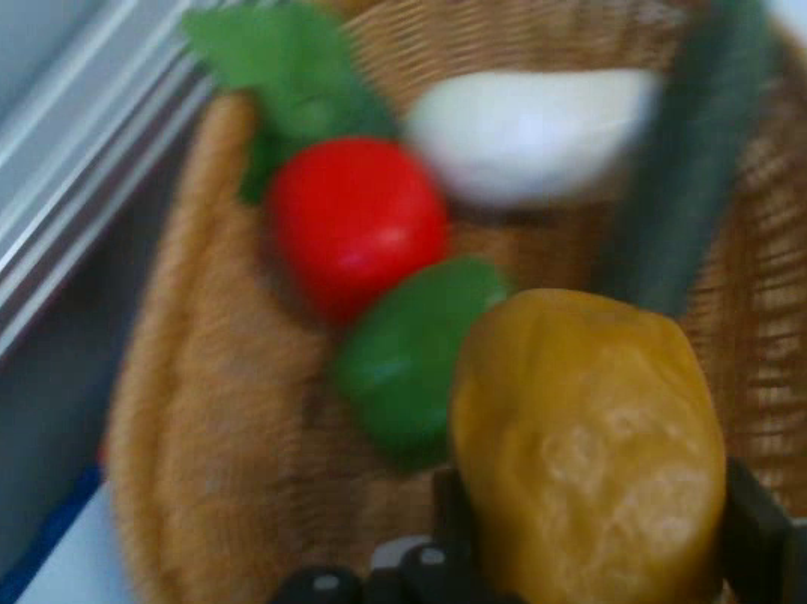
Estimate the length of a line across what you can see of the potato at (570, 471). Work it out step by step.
Real size ≈ 4.7 cm
Edges: (460, 471), (725, 471)
Size in the image = 725 - 460 = 265 px
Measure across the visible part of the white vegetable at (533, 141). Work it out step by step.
Real size ≈ 5.5 cm
Edges: (532, 72), (534, 209)
Size in the image = √((534 - 532)² + (209 - 72)²) = 137 px
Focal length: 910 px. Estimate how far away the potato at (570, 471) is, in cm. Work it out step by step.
Depth = focal length × real size / size in the image = 910 × 4.7 / 265 = 16.1 cm
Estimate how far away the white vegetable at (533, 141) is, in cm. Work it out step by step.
Depth = focal length × real size / size in the image = 910 × 5.5 / 137 = 36.5 cm
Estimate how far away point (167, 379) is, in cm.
34.5
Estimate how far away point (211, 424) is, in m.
0.356
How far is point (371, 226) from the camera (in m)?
0.346
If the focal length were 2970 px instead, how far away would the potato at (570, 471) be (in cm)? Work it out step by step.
Depth = focal length × real size / size in the image = 2970 × 4.7 / 265 = 52.7 cm
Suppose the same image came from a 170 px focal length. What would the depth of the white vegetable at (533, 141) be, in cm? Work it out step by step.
Depth = focal length × real size / size in the image = 170 × 5.5 / 137 = 6.8 cm
